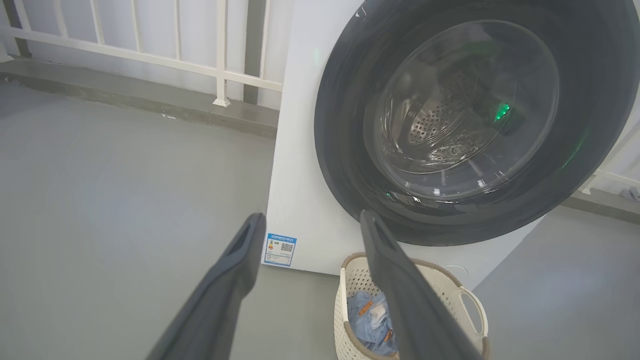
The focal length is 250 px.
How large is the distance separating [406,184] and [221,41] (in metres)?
0.869

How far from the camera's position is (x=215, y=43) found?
0.987 m

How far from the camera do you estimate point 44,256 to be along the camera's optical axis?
485 millimetres

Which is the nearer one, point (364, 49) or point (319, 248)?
point (364, 49)

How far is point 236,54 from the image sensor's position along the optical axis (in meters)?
0.997

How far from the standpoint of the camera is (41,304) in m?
0.418

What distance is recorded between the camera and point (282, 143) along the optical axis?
41.6cm

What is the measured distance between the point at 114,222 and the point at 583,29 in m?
0.945

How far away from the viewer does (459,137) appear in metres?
0.464

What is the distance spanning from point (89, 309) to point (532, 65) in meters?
0.847

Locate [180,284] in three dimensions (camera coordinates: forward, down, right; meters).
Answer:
(0.518, 0.232, -0.286)

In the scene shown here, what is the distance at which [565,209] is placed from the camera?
4.272 feet

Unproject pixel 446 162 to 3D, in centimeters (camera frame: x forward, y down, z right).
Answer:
(48.8, -2.1, 25.3)

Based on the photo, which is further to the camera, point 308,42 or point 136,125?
point 136,125

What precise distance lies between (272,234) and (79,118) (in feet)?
3.052

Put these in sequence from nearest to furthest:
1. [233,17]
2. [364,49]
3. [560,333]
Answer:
[364,49] → [560,333] → [233,17]

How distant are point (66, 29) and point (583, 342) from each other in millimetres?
2000

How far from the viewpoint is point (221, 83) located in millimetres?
1012

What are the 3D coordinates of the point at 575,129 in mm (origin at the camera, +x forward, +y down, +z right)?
(372, -70, 405)

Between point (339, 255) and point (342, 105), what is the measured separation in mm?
346

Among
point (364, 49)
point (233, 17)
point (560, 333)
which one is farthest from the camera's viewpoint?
point (233, 17)

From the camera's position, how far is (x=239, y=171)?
88.6cm

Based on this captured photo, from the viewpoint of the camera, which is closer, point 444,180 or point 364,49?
point 364,49
